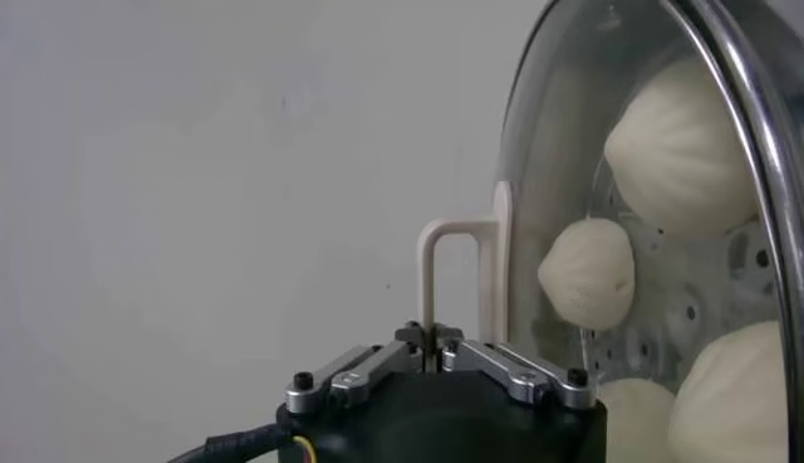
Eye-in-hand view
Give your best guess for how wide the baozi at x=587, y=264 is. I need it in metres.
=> Roughly 0.061 metres
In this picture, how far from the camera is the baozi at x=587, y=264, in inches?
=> Roughly 10.2 inches
